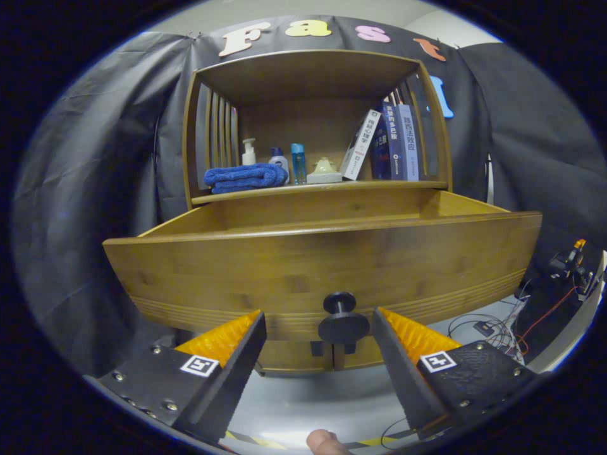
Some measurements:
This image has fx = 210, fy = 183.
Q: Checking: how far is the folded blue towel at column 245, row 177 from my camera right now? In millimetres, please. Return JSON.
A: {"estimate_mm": 409}
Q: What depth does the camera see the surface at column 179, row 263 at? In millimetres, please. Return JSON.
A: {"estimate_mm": 141}
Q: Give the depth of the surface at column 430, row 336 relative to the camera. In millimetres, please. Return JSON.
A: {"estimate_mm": 84}
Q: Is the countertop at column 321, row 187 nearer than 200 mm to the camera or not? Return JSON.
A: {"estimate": false}
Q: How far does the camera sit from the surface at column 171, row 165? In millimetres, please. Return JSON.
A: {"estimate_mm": 673}
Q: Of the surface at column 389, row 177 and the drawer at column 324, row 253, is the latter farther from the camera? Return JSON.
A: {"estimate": false}
